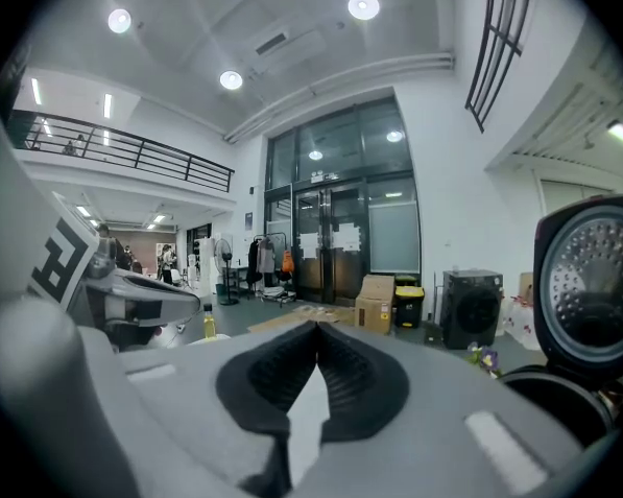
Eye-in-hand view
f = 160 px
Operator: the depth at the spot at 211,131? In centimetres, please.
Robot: 338.1
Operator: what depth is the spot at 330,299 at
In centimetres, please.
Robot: 307.7
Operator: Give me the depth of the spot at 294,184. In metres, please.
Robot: 3.398
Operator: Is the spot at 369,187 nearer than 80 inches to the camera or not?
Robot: No.
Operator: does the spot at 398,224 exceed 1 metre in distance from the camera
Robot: Yes.
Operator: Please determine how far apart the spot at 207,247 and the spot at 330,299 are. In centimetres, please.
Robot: 361.6
